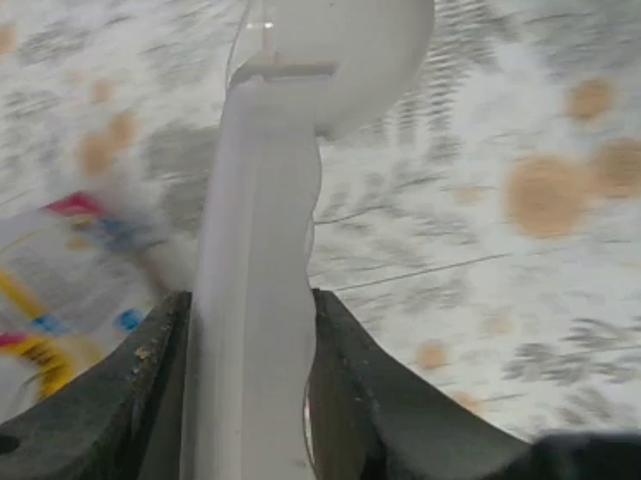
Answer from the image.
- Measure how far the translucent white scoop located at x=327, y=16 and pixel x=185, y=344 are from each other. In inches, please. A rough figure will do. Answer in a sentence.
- The 3D distance between the translucent white scoop located at x=327, y=16 and pixel x=185, y=344 comes to 3 inches.
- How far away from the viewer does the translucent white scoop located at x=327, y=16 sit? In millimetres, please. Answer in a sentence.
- Seen from the camera, the translucent white scoop located at x=327, y=16 lies at a depth of 156 millimetres.
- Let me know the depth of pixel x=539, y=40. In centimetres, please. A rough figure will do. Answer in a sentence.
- Looking through the camera, pixel x=539, y=40 is about 40 centimetres away.
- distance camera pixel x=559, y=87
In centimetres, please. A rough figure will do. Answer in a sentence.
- The range from the camera to pixel x=559, y=87 is 40 centimetres.
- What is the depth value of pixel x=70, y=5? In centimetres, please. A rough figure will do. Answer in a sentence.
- From the viewpoint of this photo, pixel x=70, y=5 is 59 centimetres away.
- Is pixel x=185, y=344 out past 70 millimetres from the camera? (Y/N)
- Y
